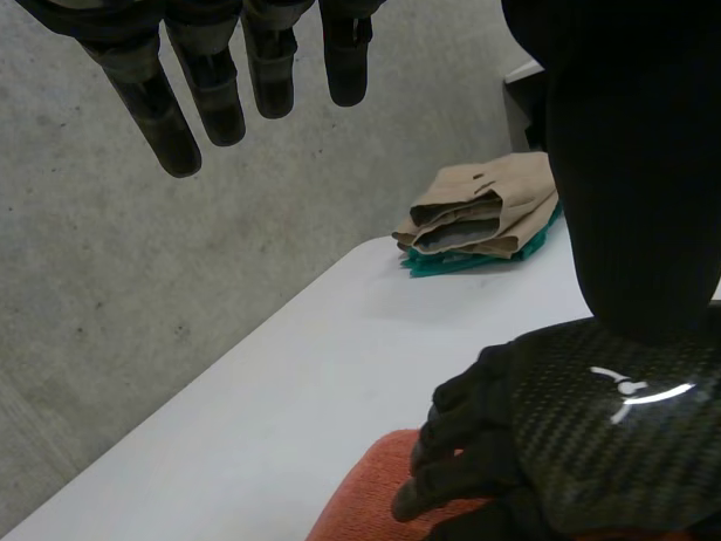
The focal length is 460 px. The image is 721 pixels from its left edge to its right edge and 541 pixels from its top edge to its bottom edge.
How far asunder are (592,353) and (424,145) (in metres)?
1.109

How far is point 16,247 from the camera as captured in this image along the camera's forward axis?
0.546 metres

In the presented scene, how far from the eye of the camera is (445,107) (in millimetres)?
1313

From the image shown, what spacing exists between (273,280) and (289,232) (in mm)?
98

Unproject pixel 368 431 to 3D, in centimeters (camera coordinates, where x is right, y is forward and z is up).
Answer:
(0.7, 41.3, -14.5)

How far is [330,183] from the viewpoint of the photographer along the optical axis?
0.947 meters

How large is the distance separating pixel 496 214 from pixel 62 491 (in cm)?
62.9

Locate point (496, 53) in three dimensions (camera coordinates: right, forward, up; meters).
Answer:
(0.475, 1.597, 0.757)

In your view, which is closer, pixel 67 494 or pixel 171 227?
pixel 67 494

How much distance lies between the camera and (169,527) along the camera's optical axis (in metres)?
0.405

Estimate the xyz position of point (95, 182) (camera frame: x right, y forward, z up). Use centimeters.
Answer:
(-35.7, 61.5, 11.9)

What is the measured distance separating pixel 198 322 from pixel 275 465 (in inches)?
13.76

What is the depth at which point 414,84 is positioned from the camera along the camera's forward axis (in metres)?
1.202

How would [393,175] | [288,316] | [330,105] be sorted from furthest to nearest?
1. [393,175]
2. [330,105]
3. [288,316]

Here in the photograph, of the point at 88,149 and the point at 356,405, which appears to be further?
the point at 88,149

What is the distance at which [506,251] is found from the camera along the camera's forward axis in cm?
57.2

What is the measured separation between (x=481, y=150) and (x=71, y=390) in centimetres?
127.2

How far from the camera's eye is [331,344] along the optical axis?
1.979ft

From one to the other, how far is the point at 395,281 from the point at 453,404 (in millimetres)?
490

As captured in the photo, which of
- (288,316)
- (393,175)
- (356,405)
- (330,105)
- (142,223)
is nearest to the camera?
(356,405)

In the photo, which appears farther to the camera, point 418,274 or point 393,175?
point 393,175

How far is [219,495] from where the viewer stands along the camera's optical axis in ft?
1.365

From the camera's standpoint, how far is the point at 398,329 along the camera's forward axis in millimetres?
565
